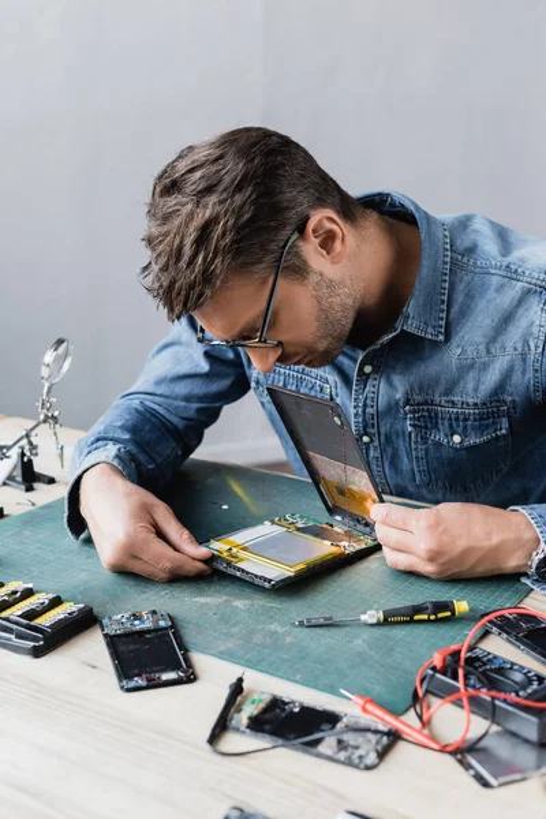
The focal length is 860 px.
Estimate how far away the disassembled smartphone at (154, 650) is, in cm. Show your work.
Edge pixels: (135, 611), (160, 688)
Real size across the line of sight ≈ 9.4 cm
Size in the image = √((160 − 135)² + (688 − 611)²) = 81 px
Distance from the camera = focal length × real size ÷ size in the image = 860 × 9.4 ÷ 81 = 99.8 cm
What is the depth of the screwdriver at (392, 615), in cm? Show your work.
Edge pixels: (294, 621), (469, 608)
Real size across the line of sight ≈ 21.8 cm
Size in the image = √((469 − 294)² + (621 − 608)²) = 175 px
Distance from the camera = focal length × real size ÷ size in the image = 860 × 21.8 ÷ 175 = 107.1 cm
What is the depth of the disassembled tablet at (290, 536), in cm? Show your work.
Edge pixels: (277, 387), (277, 589)
Real size across the line of sight ≈ 30.0 cm
Size in the image = 589 − 387 = 202 px
Distance from the camera = focal length × real size ÷ size in the image = 860 × 30.0 ÷ 202 = 127.7 cm
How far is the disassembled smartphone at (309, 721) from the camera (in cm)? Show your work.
Edge pixels: (235, 707), (388, 752)
Real size across the line of sight ≈ 15.9 cm
Size in the image = √((388 − 235)² + (752 − 707)²) = 159 px
Distance from the camera = focal length × real size ÷ size in the image = 860 × 15.9 ÷ 159 = 86.0 cm
